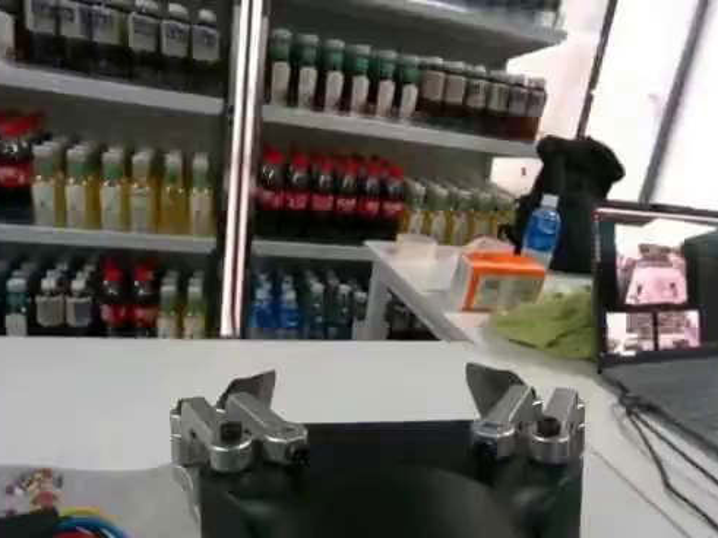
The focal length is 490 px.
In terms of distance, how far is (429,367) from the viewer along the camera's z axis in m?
0.624

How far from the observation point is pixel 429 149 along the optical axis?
1741mm

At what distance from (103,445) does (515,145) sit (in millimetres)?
1392

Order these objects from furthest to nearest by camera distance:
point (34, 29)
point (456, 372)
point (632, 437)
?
1. point (34, 29)
2. point (456, 372)
3. point (632, 437)

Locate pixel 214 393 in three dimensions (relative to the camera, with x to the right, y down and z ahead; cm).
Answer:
(-14.9, 12.8, 49.5)

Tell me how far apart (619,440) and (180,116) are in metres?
1.466

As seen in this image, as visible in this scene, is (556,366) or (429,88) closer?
(556,366)

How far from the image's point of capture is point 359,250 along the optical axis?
1411mm

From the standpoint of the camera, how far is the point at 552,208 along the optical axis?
0.993 m

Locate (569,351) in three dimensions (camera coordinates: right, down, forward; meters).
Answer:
(0.314, 0.123, 0.714)

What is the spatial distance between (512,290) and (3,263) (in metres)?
1.319

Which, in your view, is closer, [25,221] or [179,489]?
[179,489]

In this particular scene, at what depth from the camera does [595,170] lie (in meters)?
1.348

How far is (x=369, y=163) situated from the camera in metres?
1.471

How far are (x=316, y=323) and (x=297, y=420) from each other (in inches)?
38.64

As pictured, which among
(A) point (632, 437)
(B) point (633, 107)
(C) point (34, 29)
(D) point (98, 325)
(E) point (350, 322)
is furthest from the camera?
(B) point (633, 107)

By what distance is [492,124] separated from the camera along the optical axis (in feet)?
4.909

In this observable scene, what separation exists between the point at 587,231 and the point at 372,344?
816 mm

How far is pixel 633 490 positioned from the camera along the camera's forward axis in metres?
0.444

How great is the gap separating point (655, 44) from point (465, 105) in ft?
4.601

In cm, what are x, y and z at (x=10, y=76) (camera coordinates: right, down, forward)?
(-78.3, -43.2, 109.0)

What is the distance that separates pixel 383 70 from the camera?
4.402ft

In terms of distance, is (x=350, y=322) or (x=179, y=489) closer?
(x=179, y=489)
